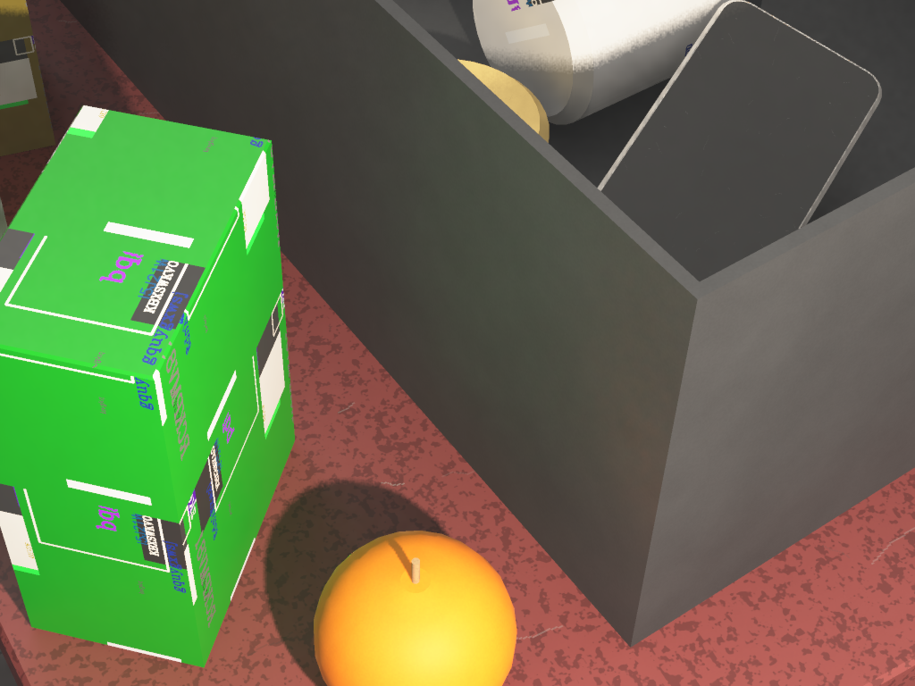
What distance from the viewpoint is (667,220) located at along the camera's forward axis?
25.54 inches

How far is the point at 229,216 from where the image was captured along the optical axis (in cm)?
47.9

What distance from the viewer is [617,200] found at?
649 millimetres

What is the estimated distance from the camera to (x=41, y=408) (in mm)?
461

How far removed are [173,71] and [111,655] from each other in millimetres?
257

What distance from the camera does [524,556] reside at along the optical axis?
1.904 ft

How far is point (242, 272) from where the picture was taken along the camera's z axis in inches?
19.67

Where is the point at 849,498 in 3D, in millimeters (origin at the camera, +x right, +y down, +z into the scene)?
(139, 55, 591)

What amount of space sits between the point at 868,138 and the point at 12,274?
0.41 metres

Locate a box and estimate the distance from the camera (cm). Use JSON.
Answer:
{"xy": [141, 380], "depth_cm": 44.0}

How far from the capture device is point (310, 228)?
0.64 m

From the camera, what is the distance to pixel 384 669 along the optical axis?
1.623 ft

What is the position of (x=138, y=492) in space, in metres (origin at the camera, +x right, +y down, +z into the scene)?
(-0.092, 0.043, 0.480)

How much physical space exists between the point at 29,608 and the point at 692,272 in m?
0.27

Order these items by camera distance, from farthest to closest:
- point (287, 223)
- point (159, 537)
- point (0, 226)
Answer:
point (287, 223) → point (0, 226) → point (159, 537)

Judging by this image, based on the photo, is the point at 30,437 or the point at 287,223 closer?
the point at 30,437

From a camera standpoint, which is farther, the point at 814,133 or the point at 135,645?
the point at 814,133

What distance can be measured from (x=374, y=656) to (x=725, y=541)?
0.13 metres
